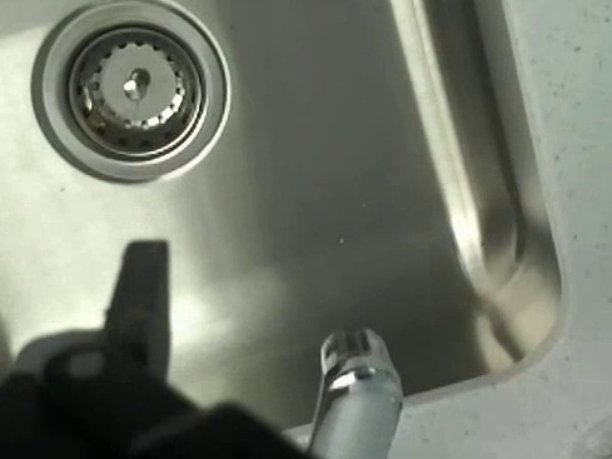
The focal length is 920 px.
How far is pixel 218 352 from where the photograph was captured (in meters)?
0.611

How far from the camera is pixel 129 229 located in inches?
23.34

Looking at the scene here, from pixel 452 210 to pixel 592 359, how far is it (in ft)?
0.479

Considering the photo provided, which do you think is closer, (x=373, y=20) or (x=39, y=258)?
(x=373, y=20)

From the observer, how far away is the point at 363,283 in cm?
59.9

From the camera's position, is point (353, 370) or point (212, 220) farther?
point (212, 220)

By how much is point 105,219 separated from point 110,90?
0.085 metres

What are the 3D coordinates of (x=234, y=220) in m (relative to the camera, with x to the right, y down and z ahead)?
(-0.047, -0.006, 0.594)

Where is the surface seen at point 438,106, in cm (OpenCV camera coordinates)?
(7.9, -7.4, 55.4)

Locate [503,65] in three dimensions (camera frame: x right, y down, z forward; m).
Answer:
(0.091, -0.076, 0.427)

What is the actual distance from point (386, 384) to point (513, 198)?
0.902 ft

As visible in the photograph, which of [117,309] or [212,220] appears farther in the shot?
[212,220]

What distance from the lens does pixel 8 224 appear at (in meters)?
0.581

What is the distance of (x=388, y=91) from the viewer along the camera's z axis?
1.834 ft

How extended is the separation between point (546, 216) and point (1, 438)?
1.200 feet

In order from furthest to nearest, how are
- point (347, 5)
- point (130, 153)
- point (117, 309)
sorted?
point (130, 153) → point (347, 5) → point (117, 309)

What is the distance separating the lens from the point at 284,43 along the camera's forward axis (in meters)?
0.549

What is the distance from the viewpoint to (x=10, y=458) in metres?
0.112

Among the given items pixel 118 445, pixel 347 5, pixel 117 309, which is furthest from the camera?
pixel 347 5

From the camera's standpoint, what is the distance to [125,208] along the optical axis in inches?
23.15

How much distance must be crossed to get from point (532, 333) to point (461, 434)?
2.48 inches

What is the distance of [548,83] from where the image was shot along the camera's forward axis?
41.0cm

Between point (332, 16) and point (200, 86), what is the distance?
0.092 meters
